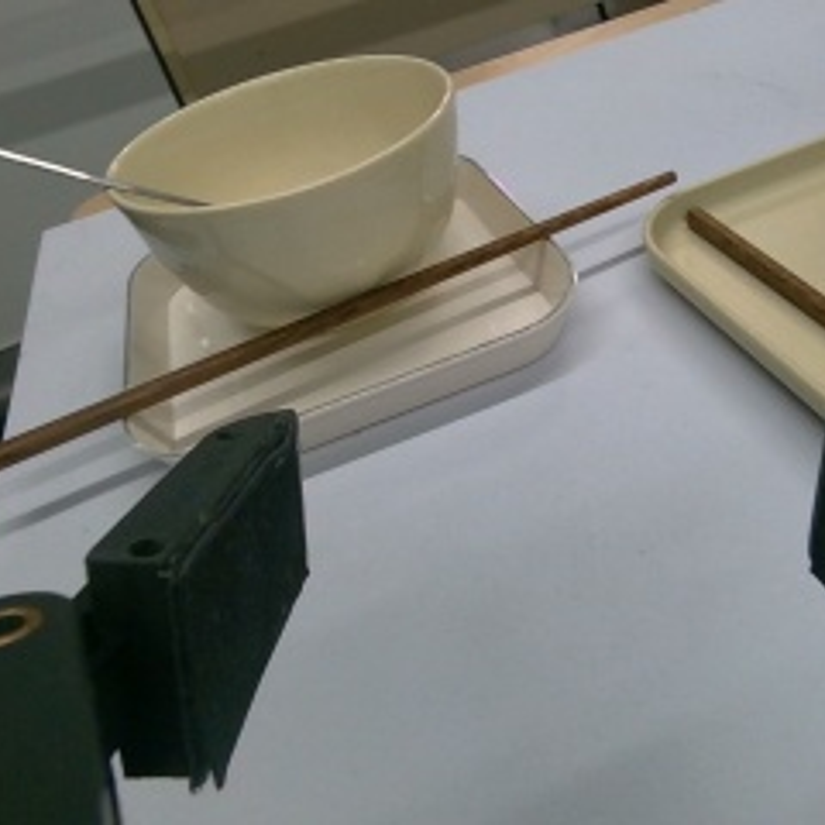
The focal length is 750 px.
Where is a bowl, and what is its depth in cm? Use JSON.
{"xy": [311, 149], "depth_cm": 30.3}
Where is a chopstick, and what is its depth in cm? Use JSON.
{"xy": [269, 342], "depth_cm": 23.6}
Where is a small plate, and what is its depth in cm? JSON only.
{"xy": [458, 317], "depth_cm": 26.2}
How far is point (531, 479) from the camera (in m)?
0.204
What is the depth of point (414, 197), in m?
0.233
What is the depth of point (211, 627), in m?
0.072
